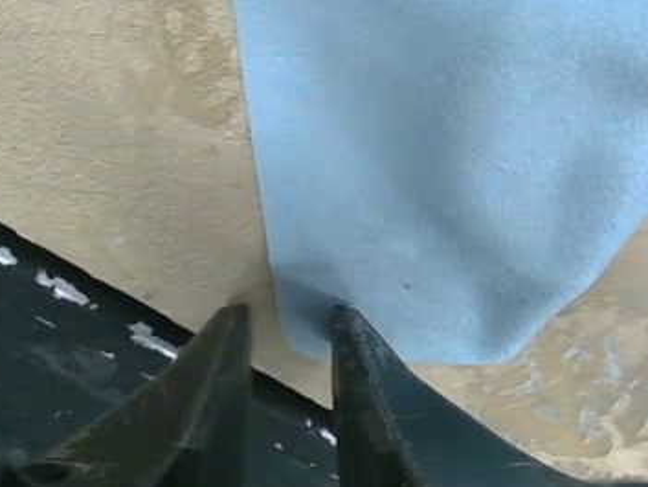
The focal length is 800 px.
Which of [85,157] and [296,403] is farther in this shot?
[296,403]

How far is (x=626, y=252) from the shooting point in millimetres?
142

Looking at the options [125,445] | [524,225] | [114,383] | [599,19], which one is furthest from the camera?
[114,383]

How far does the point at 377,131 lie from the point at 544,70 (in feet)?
0.087

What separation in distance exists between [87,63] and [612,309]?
102mm

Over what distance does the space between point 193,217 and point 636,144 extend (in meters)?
0.071

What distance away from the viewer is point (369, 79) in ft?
0.391

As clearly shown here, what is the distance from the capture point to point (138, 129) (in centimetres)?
12.8

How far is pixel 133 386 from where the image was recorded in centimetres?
15.6

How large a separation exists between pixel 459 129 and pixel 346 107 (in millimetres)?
18

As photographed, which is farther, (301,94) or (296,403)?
(296,403)

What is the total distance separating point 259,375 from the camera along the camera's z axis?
0.159 meters

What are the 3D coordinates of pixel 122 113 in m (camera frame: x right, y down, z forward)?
(-0.032, -0.021, 0.126)

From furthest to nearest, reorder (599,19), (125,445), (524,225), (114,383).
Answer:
(114,383)
(524,225)
(599,19)
(125,445)

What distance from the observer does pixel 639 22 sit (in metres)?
0.104

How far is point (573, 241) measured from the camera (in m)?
0.128

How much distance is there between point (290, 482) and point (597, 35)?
0.111 m

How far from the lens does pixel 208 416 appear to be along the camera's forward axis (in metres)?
0.093

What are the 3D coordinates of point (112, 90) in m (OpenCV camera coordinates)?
(-0.033, -0.024, 0.124)

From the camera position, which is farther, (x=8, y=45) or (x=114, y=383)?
(x=114, y=383)

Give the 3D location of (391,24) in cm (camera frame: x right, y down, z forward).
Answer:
(0.9, -3.1, 11.3)

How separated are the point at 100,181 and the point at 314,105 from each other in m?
0.039

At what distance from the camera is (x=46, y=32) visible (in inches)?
4.64
